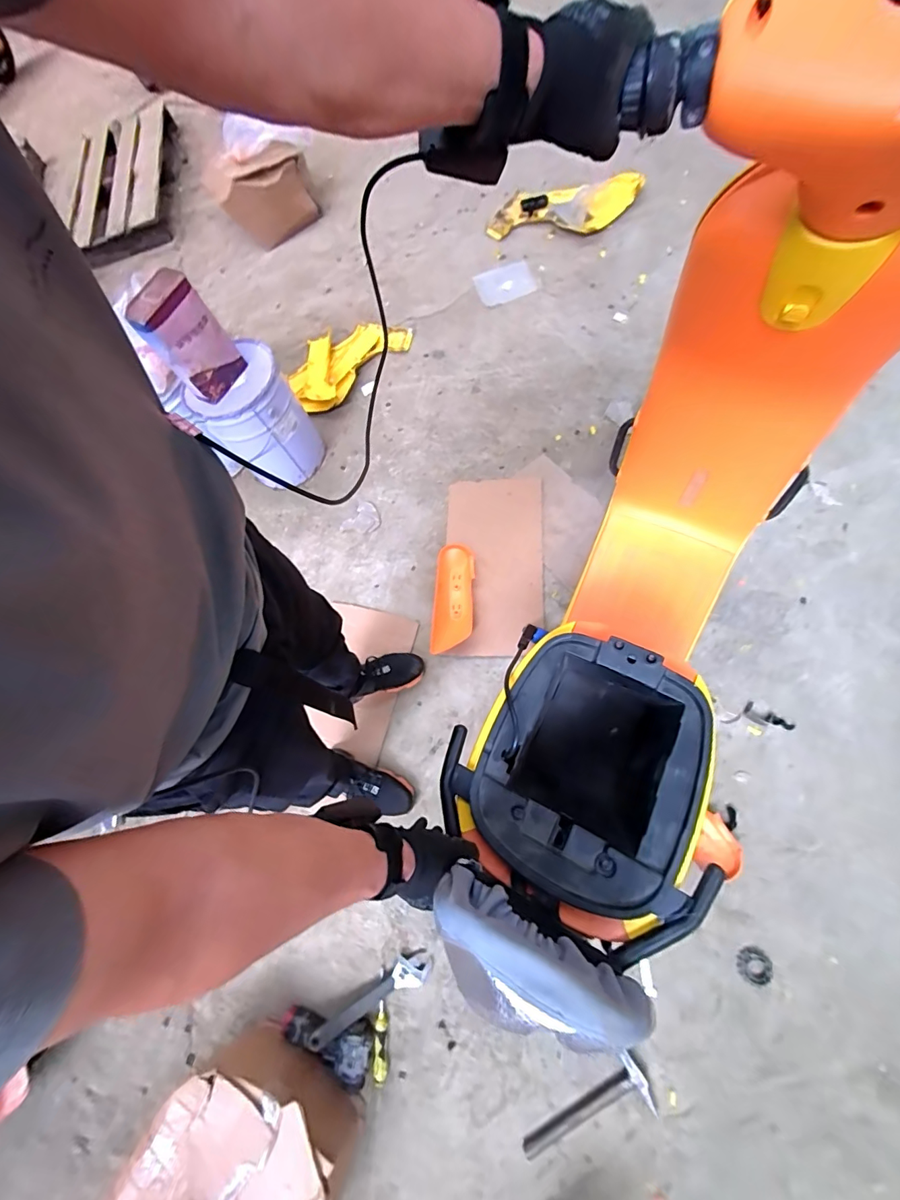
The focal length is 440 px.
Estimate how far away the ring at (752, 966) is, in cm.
91.1
